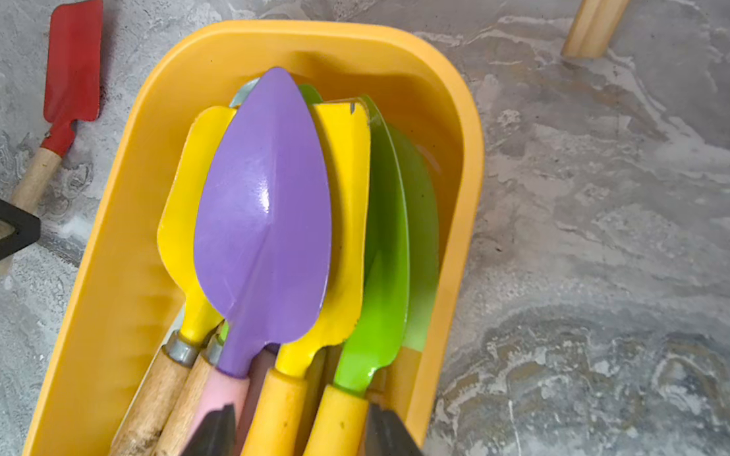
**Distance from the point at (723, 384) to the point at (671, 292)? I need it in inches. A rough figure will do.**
1

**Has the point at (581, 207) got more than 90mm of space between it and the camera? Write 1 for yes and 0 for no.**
1

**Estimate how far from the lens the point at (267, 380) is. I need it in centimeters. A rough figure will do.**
18

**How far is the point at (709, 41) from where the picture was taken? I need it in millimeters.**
186

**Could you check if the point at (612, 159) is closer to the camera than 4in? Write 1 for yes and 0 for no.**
0

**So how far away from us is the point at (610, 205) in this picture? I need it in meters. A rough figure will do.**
0.19

